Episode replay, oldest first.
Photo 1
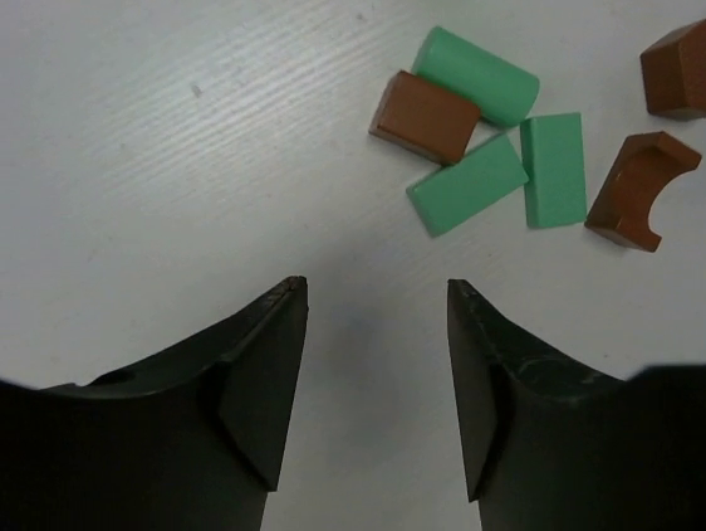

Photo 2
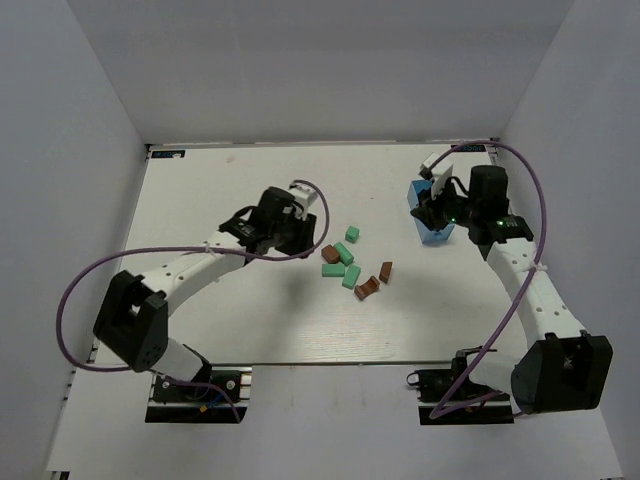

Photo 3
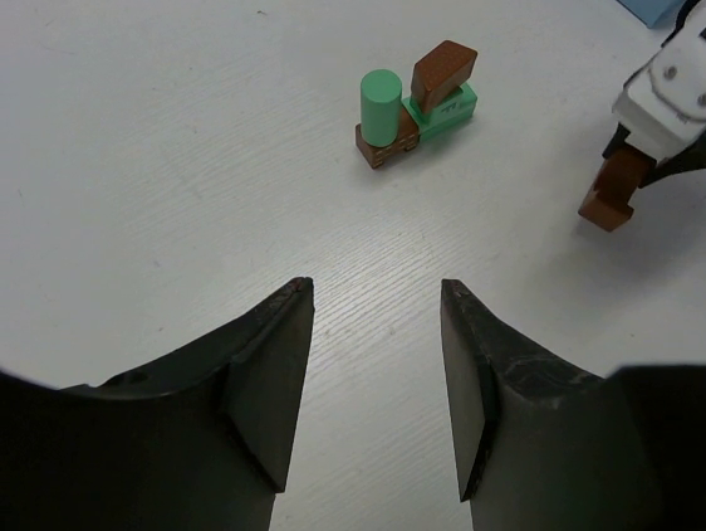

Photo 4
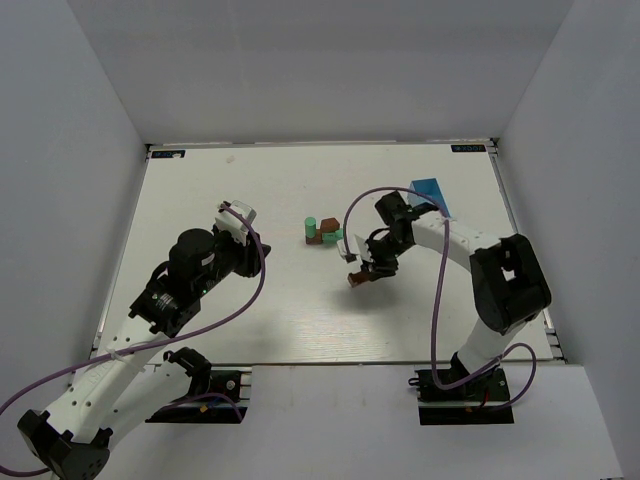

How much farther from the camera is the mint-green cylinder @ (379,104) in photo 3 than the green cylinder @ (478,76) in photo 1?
10.3 cm
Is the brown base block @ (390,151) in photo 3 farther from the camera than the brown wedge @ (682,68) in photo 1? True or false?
true
